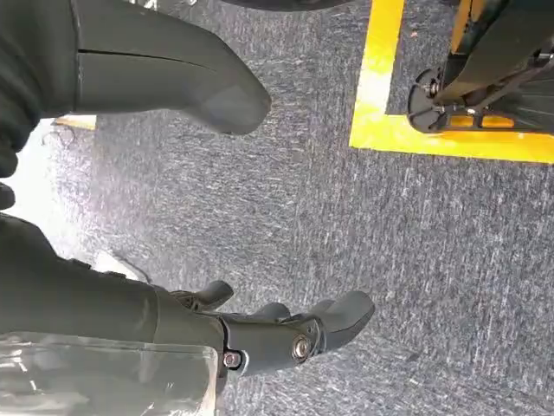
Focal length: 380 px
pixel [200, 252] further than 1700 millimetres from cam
no
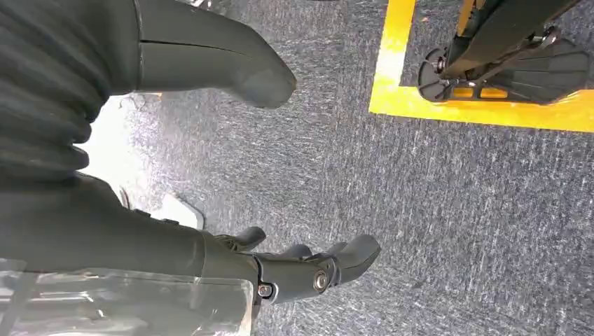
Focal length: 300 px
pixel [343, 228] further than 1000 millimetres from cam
no
